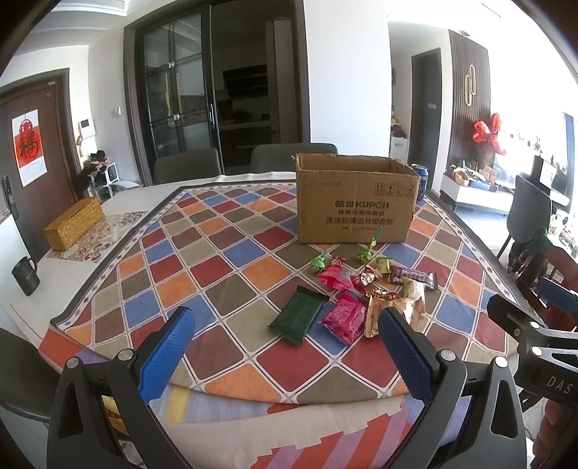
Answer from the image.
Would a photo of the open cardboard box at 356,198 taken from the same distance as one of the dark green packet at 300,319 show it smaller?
no
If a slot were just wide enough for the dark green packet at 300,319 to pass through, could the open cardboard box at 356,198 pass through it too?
no
